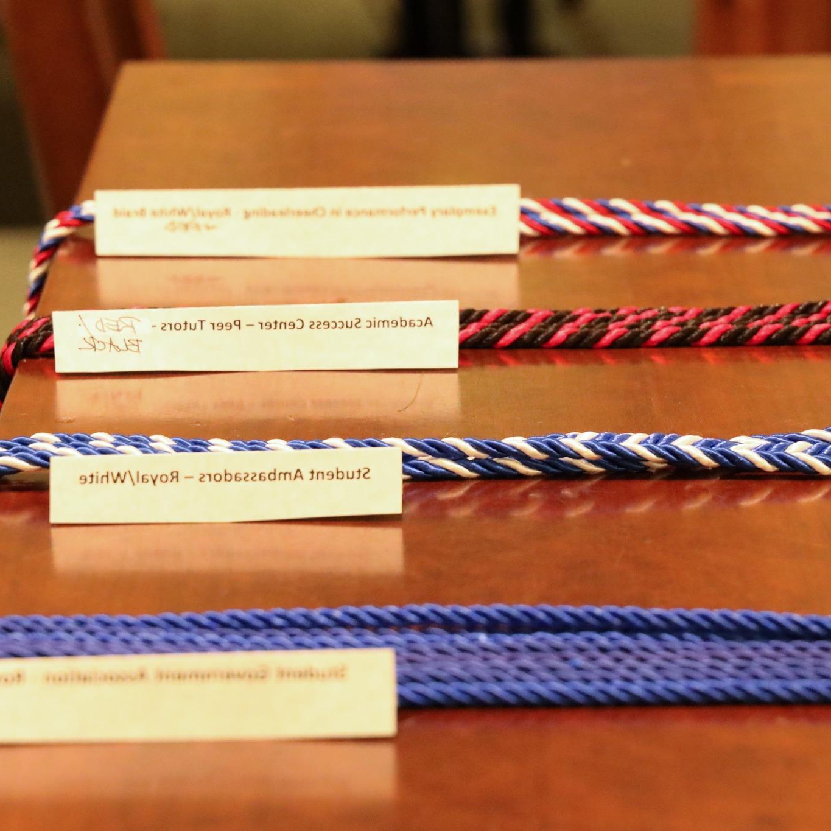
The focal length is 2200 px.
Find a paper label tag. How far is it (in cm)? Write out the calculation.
Position in the image: (308, 222)
Edges: (95, 226), (517, 218)
Span in the image = sqrt((517 - 95)^2 + (226 - 218)^2) = 422 px
Real span: about 11.9 cm
Distance = focal length * real span / span in the image = 2200 * 11.9 / 422 = 62.0 cm
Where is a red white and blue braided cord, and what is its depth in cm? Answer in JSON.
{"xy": [690, 228], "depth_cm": 63.1}
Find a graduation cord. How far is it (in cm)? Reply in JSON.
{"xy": [705, 327], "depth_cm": 58.3}
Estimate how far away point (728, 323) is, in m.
0.58
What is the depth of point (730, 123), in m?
0.70
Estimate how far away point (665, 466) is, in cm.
54.0
